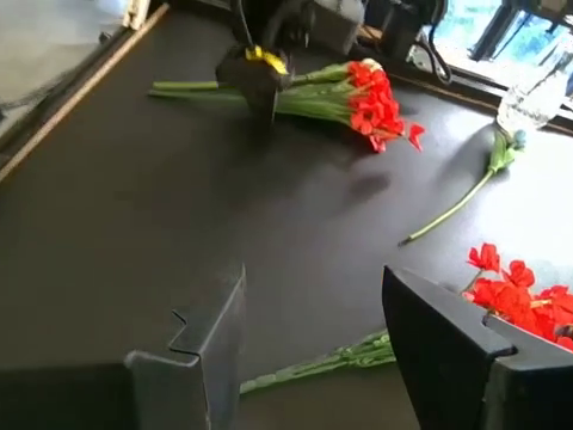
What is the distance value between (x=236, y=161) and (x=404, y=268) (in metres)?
0.18

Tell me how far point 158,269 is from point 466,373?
22.7 cm

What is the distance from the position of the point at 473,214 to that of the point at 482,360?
379 mm

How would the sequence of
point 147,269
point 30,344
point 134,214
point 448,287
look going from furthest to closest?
point 448,287 > point 134,214 > point 147,269 > point 30,344

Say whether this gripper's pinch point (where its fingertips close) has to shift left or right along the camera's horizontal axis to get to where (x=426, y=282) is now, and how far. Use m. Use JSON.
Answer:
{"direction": "right", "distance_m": 0.021}

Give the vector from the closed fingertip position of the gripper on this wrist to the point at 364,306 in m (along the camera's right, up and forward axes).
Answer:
(0.045, -0.048, 0.176)

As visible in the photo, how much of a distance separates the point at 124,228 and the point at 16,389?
0.26 metres

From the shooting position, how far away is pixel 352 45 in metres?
0.59

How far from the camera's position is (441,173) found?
44.4 centimetres

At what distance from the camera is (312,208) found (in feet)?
1.13

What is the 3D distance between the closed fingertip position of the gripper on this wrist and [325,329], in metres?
0.17

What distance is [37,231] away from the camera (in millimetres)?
259

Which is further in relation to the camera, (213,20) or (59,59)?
(213,20)

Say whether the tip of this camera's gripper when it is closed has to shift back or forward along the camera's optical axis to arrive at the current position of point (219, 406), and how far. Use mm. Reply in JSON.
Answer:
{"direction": "back", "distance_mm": 34}

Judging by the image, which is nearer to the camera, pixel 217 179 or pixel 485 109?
pixel 217 179

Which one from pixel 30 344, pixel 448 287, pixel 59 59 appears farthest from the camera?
pixel 59 59

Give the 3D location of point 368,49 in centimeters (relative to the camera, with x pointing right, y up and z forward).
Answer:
(12.9, 25.9, 60.6)

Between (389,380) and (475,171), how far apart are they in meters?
0.32

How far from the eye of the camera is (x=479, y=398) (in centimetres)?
6.5

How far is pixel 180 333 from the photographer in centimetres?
6.7

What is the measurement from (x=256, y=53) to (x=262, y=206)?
122 millimetres

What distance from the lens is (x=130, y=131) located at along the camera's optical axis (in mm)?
353

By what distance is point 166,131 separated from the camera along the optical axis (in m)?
0.37

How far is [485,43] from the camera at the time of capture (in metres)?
2.40

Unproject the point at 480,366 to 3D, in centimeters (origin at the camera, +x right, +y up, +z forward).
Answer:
(3.3, -2.5, 6.5)

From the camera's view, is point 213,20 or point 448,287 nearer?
point 448,287

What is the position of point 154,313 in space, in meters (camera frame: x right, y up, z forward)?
(-0.081, -0.061, 0.240)
